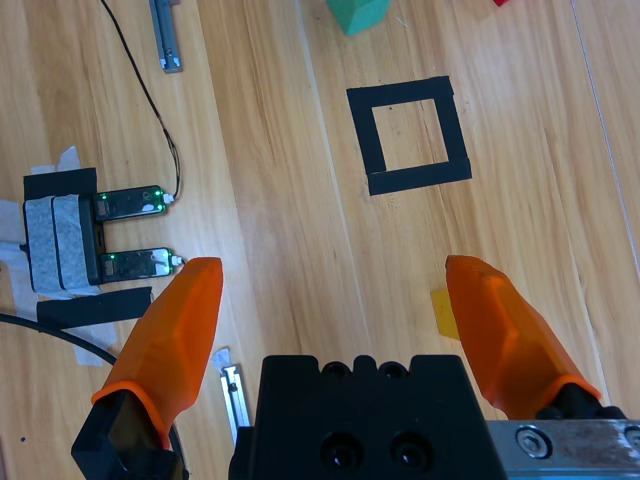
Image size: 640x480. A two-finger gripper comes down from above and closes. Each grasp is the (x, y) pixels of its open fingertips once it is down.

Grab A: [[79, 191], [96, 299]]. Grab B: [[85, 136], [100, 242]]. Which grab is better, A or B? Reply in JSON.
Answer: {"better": "A", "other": "finger_hits_object"}

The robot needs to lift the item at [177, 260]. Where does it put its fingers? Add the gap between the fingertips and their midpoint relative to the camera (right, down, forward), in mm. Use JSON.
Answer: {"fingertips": [[102, 185], [116, 293]], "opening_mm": 90, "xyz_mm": [-172, -8, 319]}

